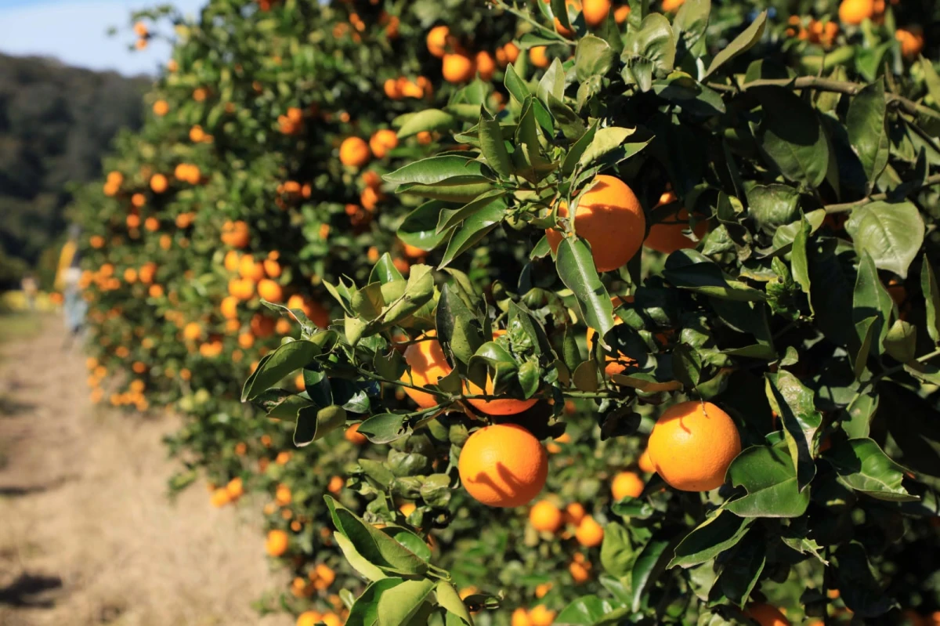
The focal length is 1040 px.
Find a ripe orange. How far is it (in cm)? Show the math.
Location: (606, 222)
Edge pixels: (605, 271), (608, 175)
Apparent size = √((608 − 605)² + (271 − 175)²) = 96 px
True size ≈ 7.3 cm
Distance from the camera = focal length × true size ÷ apparent size = 1040 × 7.3 ÷ 96 = 79.1 cm
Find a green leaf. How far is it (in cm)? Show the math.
Location: (796, 421)
Edge pixels: (782, 370), (808, 484)
Apparent size = √((808 − 782)² + (484 − 370)²) = 117 px
True size ≈ 9.0 cm
Distance from the camera = focal length × true size ÷ apparent size = 1040 × 9.0 ÷ 117 = 80.0 cm
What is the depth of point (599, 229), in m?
0.794
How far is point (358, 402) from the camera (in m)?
0.823
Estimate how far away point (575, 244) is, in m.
0.766
